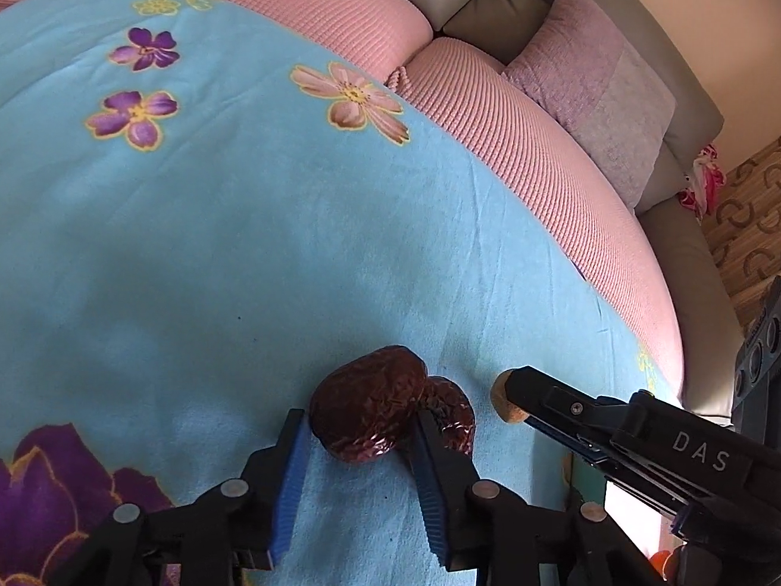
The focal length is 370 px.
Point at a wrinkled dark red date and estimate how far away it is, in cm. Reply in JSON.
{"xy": [366, 411], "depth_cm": 11.0}
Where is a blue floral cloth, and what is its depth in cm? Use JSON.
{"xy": [170, 261], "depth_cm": 11.6}
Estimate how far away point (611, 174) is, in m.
0.541
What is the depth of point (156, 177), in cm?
12.1
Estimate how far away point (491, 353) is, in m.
0.189
